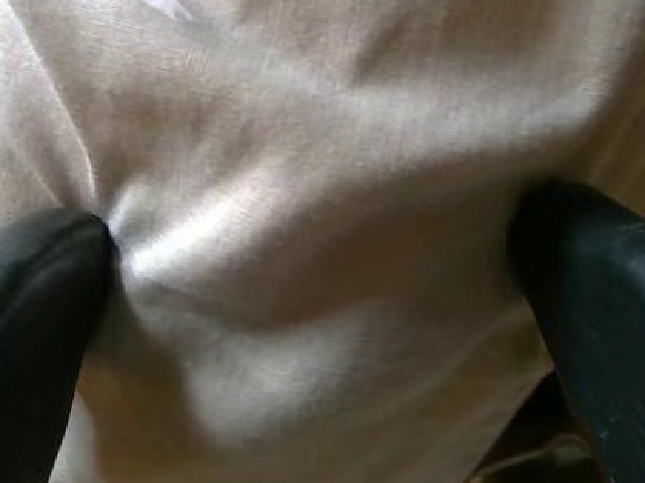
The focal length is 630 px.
The surface at [163, 417] and the surface at [362, 137] sit about 5.7 cm from each other.
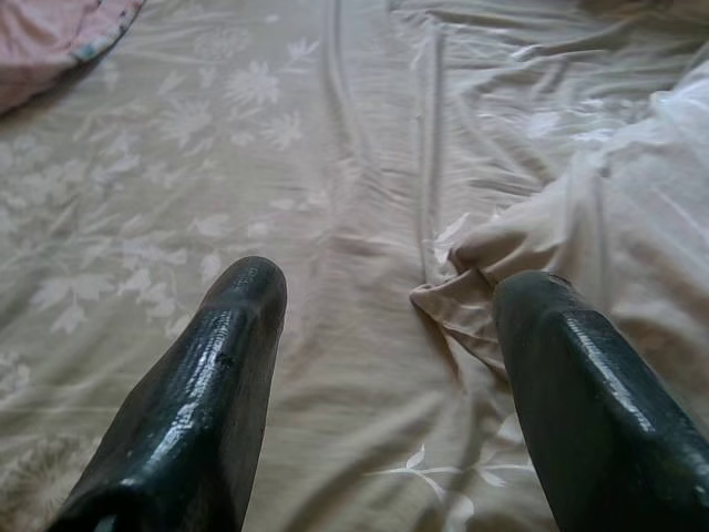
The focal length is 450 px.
The surface at [42, 386] and the surface at [399, 223] sit about 36.5 cm from each other.
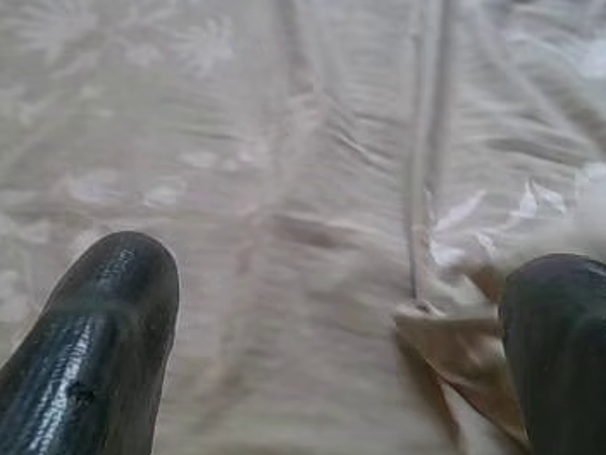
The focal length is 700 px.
The surface at [271, 116] and the surface at [434, 350] sit about 22.6 cm from each other.
